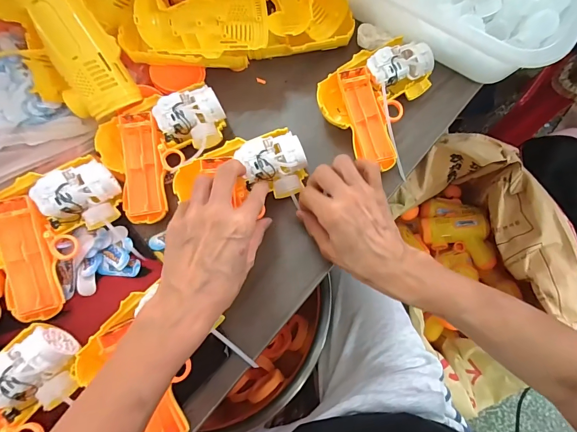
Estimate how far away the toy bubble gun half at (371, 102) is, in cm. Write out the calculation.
Opposite edges: (405, 43), (404, 179)
Physical span ≈ 15.3 cm
Span in the image = √((405 − 404)² + (179 − 43)²) = 136 px
Focal length ≈ 350 px
Distance = focal length × physical span / span in the image = 350 × 15.3 / 136 = 39.4 cm
